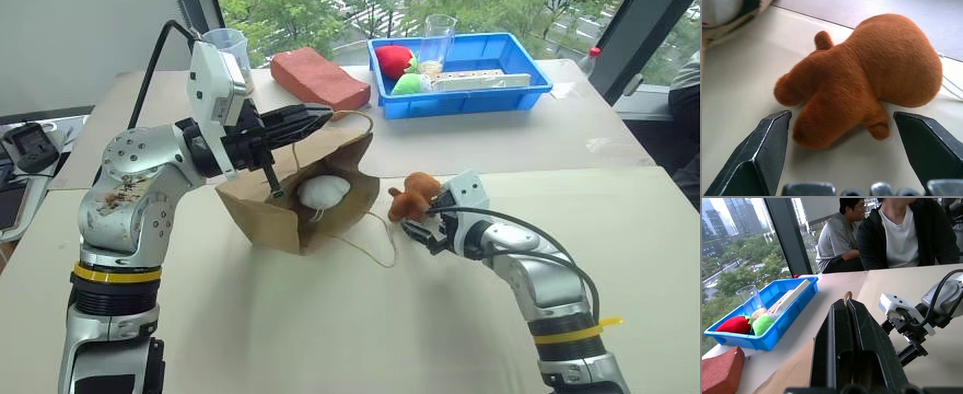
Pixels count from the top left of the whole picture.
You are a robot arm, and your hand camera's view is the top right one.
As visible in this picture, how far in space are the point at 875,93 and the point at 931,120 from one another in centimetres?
3.3

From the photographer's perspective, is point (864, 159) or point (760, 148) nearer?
point (760, 148)

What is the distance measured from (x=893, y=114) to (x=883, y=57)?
4.7 cm

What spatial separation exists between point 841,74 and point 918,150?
0.055 meters

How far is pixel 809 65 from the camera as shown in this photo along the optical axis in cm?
9.6

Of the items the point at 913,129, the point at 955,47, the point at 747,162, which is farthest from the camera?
the point at 955,47

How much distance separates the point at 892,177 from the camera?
0.307 ft

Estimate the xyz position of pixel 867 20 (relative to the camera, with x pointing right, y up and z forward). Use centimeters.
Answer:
(2.4, 5.1, 10.6)

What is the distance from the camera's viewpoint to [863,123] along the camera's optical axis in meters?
0.100

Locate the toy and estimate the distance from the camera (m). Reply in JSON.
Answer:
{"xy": [864, 77], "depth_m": 0.091}

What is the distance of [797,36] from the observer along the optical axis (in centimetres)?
16.8

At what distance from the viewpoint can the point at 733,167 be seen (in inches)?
2.16

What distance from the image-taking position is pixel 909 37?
0.291 feet

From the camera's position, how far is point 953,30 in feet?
0.508

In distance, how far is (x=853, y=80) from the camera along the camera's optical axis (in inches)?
3.50

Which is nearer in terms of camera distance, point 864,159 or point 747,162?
point 747,162

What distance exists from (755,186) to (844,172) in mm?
55

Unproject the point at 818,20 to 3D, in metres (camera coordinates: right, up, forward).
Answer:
(-0.014, 0.087, 0.179)
